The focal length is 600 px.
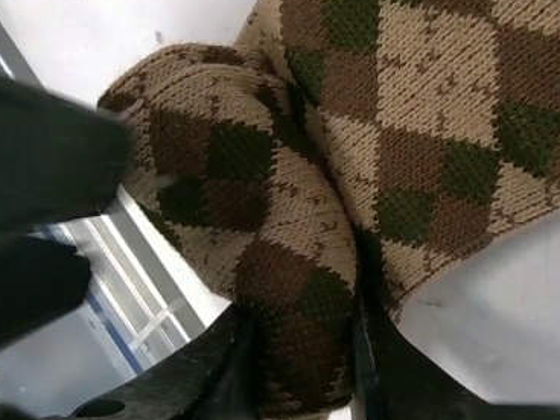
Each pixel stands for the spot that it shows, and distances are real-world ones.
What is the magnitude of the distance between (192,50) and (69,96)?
0.439 feet

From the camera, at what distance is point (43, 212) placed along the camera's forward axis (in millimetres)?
86

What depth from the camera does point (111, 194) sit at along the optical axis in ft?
0.30

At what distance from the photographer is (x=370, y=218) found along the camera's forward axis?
126 millimetres

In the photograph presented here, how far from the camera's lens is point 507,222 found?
10.8cm

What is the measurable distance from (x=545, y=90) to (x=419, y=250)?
42mm

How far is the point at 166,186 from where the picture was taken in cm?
12.4

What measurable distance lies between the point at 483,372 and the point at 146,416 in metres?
0.10

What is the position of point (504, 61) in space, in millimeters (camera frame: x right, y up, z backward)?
(37, 25, -96)

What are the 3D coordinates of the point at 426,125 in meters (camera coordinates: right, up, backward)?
(0.027, 0.016, -0.111)

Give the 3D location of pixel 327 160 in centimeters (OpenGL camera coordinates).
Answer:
(1.0, 1.1, -12.9)

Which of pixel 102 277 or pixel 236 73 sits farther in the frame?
pixel 102 277

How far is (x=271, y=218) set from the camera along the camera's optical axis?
0.12 metres

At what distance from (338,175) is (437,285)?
0.04 meters

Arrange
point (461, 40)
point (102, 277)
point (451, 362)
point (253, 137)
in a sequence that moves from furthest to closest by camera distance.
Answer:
point (102, 277), point (451, 362), point (253, 137), point (461, 40)

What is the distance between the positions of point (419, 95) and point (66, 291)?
0.09m

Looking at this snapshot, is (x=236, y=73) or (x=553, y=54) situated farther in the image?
(x=236, y=73)

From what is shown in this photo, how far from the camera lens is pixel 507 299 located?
129 millimetres

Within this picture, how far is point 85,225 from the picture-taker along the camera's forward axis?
27.8cm

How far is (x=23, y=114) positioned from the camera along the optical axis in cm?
8.8

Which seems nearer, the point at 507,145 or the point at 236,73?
the point at 507,145

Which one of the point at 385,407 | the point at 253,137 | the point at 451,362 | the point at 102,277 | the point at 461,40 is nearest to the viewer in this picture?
the point at 385,407

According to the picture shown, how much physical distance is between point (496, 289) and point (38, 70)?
203 millimetres
